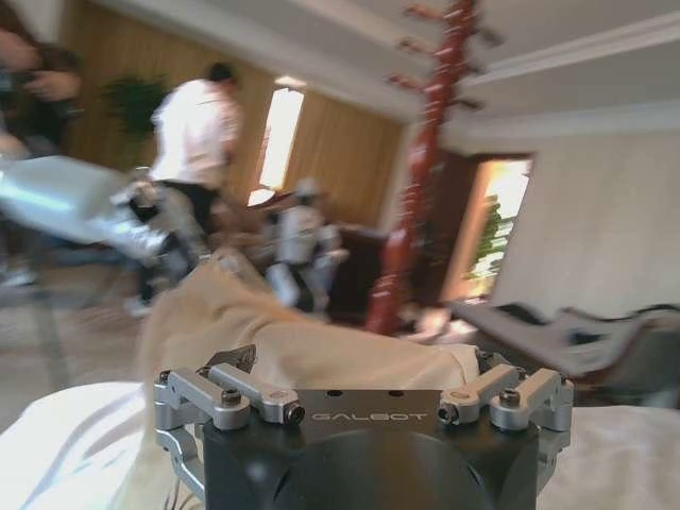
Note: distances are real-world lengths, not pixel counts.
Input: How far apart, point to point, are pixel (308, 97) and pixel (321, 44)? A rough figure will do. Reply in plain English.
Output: The estimated distance from pixel (321, 44) to pixel (308, 97) is 1.1 m.
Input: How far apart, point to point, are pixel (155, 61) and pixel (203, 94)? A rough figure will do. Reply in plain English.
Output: The estimated distance from pixel (203, 94) to pixel (155, 61) is 2.4 m.
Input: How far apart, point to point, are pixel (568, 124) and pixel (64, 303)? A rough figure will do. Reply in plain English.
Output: The estimated distance from pixel (64, 303) to pixel (568, 124) is 4.6 m.
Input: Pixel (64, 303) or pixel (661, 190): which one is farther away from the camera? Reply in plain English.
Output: Of pixel (64, 303) and pixel (661, 190), the one with the larger depth is pixel (661, 190).
